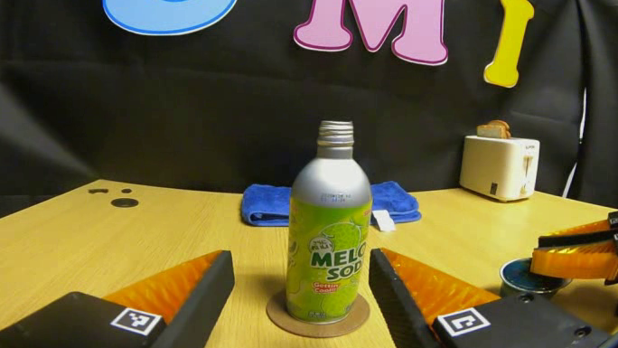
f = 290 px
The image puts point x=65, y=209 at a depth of 36.5 centimetres.
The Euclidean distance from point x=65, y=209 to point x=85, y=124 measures 22.3 centimetres.
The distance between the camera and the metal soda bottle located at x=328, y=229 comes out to 19.7 centimetres.
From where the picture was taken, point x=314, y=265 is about 20.8 centimetres away.
